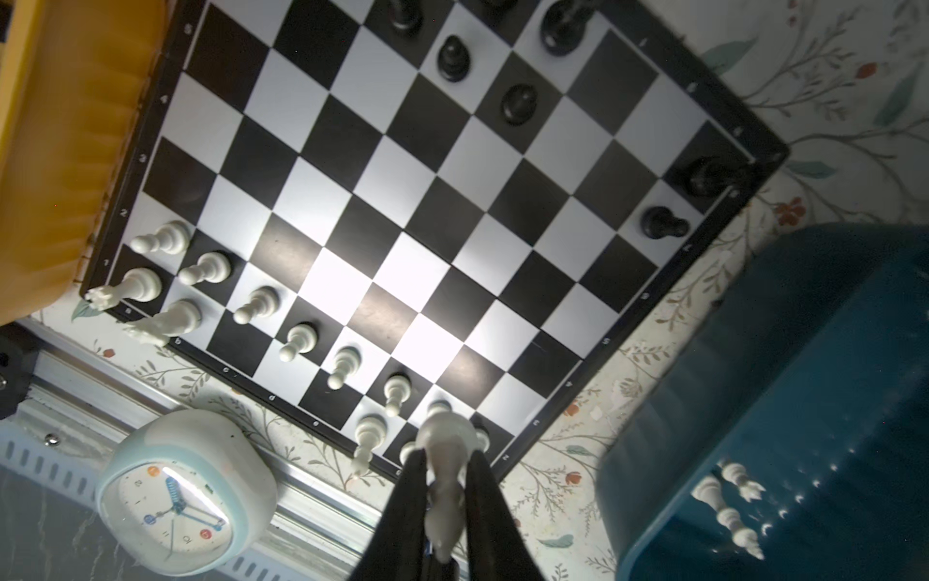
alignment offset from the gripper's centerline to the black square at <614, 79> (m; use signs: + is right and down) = [+0.081, -0.099]
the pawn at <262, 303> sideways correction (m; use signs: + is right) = -0.101
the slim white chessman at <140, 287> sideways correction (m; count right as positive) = -0.167
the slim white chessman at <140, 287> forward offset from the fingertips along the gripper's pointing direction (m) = 0.099
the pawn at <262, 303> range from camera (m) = 0.180
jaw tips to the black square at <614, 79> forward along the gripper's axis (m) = 0.115
